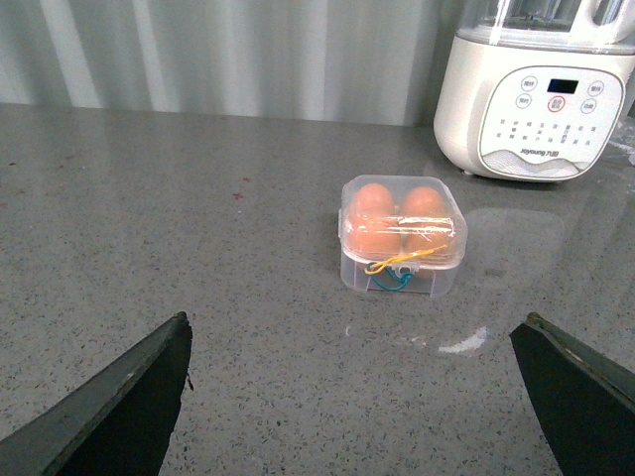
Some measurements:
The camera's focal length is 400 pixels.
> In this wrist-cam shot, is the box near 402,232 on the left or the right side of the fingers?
right
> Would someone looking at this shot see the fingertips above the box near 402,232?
no
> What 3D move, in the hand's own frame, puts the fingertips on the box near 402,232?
5.7 cm to the right, 7.5 cm down and 18.9 cm forward
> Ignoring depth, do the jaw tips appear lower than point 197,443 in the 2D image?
no
